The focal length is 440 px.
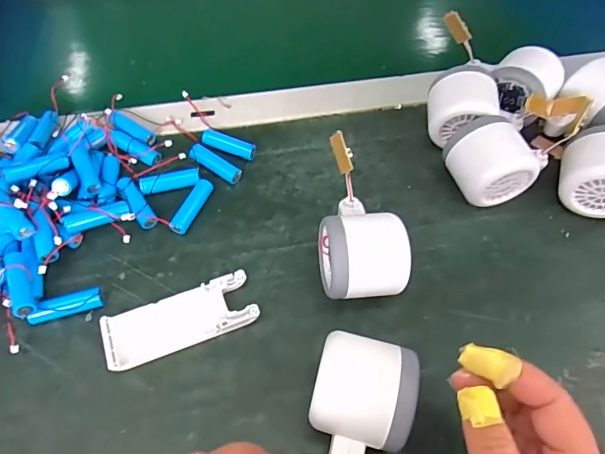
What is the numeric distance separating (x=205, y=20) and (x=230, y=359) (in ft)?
2.43

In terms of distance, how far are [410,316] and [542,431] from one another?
0.12 meters

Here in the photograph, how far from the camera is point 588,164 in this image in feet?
1.17

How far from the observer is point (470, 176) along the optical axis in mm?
357

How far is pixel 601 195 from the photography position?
35.8cm

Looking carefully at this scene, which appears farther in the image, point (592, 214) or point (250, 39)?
point (250, 39)

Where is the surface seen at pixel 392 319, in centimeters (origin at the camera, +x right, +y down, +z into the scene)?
(6.5, 6.7, 32.4)

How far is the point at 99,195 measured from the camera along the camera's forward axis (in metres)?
0.35

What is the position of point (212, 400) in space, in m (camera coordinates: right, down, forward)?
(-0.060, 0.115, 0.287)

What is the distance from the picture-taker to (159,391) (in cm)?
28.7

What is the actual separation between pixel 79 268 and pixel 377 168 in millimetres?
267

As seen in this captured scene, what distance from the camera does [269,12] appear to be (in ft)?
2.85

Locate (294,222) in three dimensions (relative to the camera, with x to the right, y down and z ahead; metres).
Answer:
(-0.008, -0.004, 0.367)

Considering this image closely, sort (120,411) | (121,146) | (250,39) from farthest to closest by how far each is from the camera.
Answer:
(250,39)
(121,146)
(120,411)

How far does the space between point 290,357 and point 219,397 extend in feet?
0.18

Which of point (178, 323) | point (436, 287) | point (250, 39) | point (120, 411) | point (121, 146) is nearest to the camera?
point (120, 411)

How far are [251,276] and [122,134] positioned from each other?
0.18m

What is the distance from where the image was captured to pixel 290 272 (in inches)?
13.49

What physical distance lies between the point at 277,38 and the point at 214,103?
54.4 centimetres

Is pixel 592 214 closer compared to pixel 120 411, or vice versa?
pixel 120 411

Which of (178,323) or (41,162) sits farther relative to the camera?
(41,162)

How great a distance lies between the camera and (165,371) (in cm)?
29.4

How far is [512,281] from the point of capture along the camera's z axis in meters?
0.34
